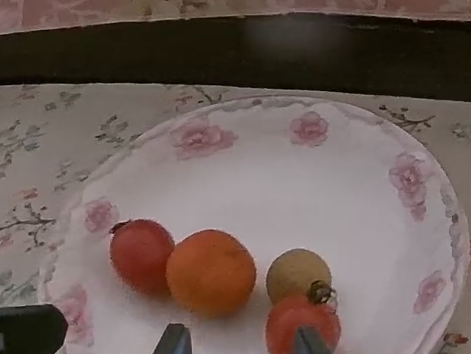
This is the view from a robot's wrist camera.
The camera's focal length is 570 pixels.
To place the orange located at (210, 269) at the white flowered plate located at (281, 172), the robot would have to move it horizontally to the right in the image.
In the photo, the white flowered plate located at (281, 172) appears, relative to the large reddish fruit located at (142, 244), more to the right.
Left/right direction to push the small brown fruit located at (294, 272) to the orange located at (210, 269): left.
